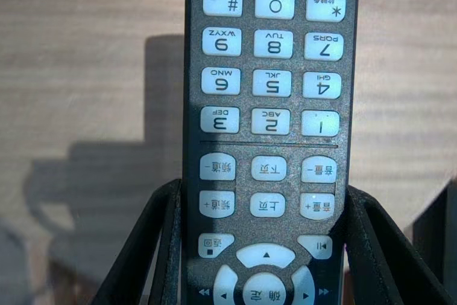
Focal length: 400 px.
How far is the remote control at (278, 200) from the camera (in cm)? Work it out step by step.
True size ≈ 4.4 cm
Opposite edges: (182, 199), (343, 202)
Size in pixels = √((343 − 182)² + (202 − 199)²) = 161 px
Depth = focal length × true size / size in pixels = 400 × 4.4 / 161 = 10.9 cm
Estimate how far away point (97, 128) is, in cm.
22.6
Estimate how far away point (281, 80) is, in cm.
10.5
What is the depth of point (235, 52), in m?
0.105
